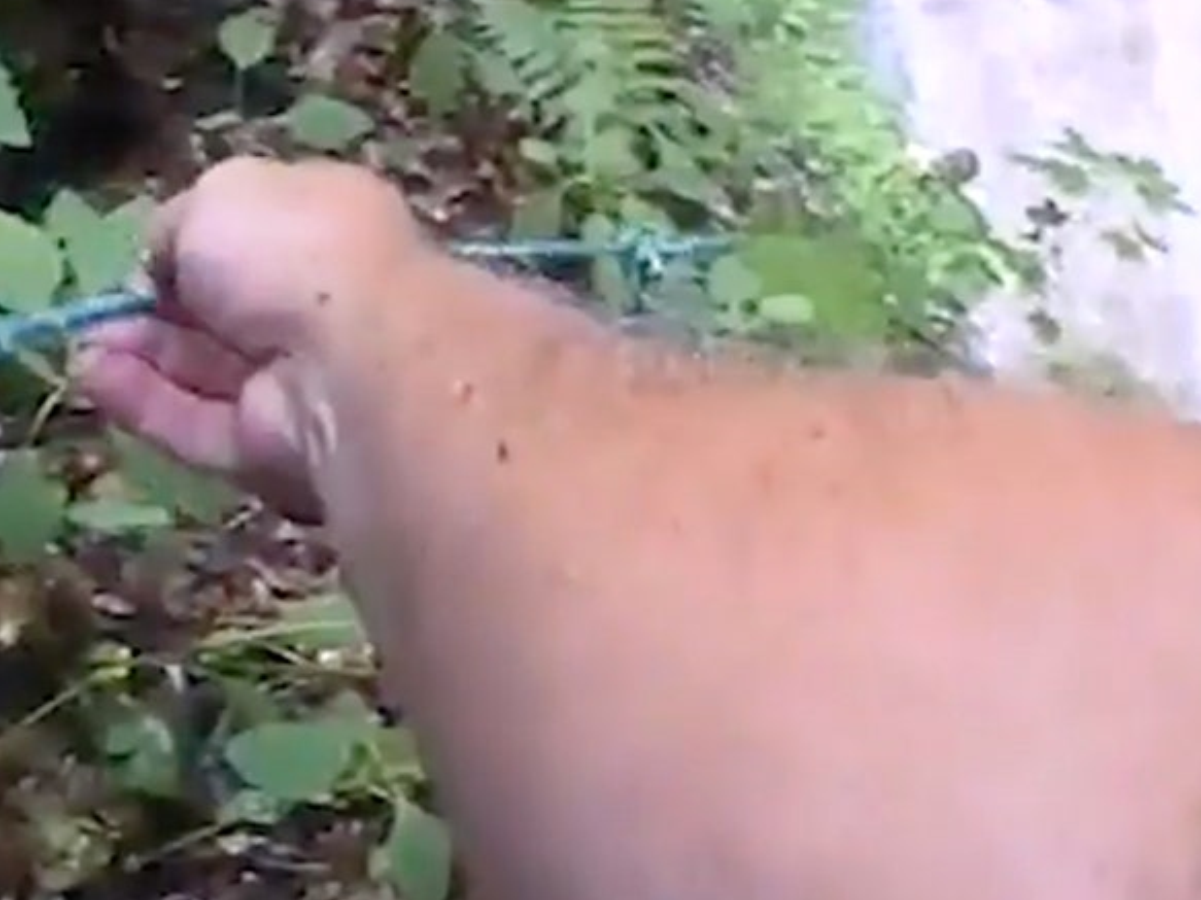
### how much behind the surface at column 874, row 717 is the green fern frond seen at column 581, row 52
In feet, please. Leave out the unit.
4.3

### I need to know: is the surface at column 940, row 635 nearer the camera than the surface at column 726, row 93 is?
Yes

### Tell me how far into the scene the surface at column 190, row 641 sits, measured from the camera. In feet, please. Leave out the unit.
11.5

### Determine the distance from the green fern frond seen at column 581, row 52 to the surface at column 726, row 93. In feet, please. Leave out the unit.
0.4

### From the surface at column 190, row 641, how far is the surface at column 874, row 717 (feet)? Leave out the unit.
4.1

